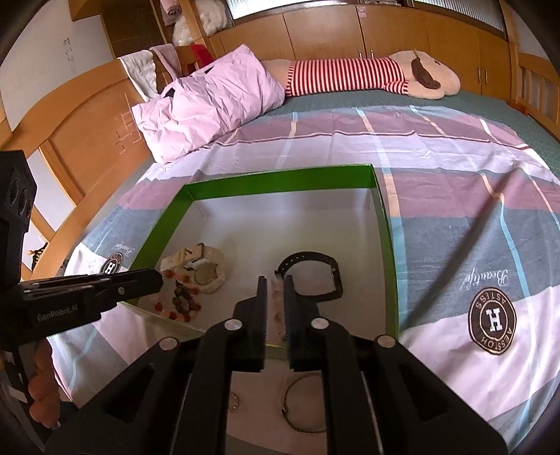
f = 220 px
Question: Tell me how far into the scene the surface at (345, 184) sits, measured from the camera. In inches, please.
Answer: 10.0in.

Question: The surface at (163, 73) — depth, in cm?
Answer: 64.0cm.

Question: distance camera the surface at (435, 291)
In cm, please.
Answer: 17.0cm.

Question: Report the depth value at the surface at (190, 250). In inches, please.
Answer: 8.8in.

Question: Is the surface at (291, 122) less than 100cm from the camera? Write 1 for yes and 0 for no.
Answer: 1

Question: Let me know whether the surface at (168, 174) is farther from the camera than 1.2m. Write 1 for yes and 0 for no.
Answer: 0

